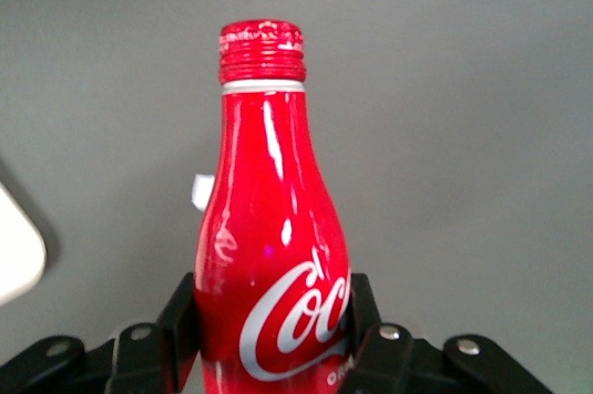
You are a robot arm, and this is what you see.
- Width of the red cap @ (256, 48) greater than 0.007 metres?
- yes
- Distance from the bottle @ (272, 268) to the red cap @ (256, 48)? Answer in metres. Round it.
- Best guess: 0.06 metres.
